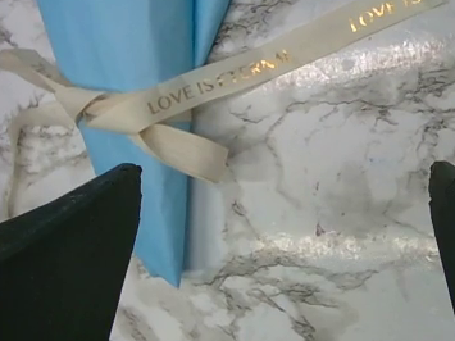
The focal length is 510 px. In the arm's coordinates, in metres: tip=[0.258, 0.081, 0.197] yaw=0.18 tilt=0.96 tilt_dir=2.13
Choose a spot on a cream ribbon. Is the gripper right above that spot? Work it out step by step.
Cream ribbon: pixel (139, 116)
Where the gripper would land: (434, 134)
Error right in the picture ≈ -0.194 m
Error up in the picture ≈ 0.014 m
Picture right, in the arm's axes = (cos(yaw), sin(yaw)) = (cos(0.18), sin(0.18)) = (0.984, 0.179)
Picture up, in the arm's axes = (-sin(yaw), cos(yaw)) = (-0.179, 0.984)
Move = error right × picture right + error up × picture up = -0.194 × (0.984, 0.179) + 0.014 × (-0.179, 0.984) = (-0.193, -0.021) m
Target = tip + move = (0.258, 0.081) + (-0.193, -0.021) = (0.065, 0.060) m
Length of the move = √((-0.193)² + (-0.021)²) = 0.194 m
Lined up (within 0.02 m)? 0.194 ≥ 0.02, so no
